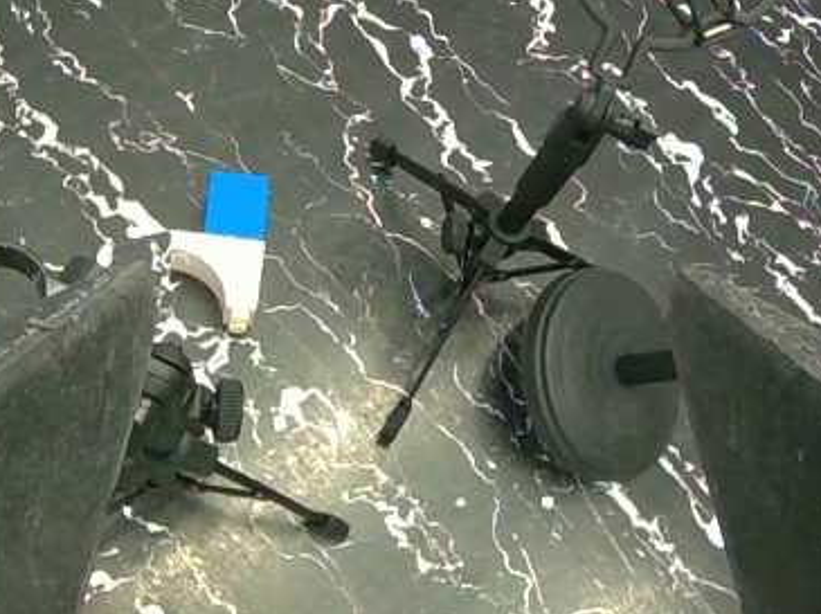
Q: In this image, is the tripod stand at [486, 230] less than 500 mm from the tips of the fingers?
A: yep
